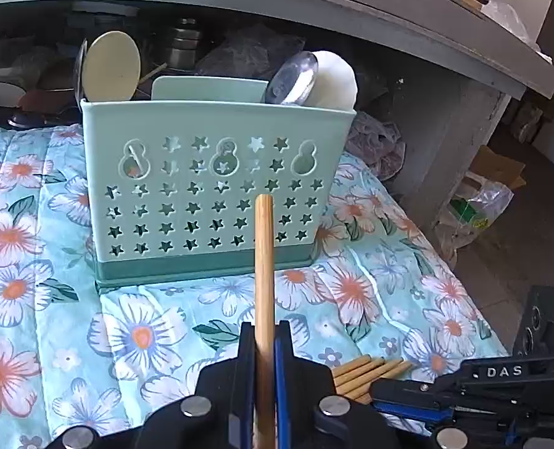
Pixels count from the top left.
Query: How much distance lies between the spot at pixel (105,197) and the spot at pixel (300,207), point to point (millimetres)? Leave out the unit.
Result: 144
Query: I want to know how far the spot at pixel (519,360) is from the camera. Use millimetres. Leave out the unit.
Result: 172
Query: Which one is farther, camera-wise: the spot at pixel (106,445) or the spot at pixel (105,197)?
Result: spot at pixel (105,197)
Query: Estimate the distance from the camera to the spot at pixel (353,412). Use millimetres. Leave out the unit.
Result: 71
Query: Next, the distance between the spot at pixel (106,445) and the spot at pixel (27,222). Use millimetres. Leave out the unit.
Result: 280
